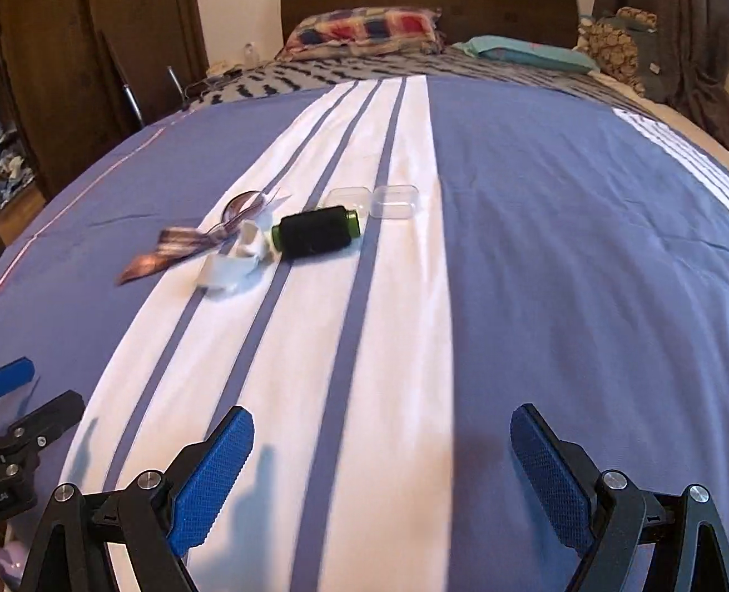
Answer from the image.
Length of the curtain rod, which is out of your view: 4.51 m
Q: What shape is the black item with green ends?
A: A cylinder
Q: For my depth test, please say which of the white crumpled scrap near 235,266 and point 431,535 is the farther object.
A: The white crumpled scrap near 235,266
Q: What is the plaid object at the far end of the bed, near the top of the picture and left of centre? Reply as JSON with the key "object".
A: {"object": "pillow"}
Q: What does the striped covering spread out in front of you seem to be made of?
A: It seems to be made of woven fabric.
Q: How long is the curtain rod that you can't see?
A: 4.51 m
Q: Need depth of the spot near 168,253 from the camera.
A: 22.3 cm
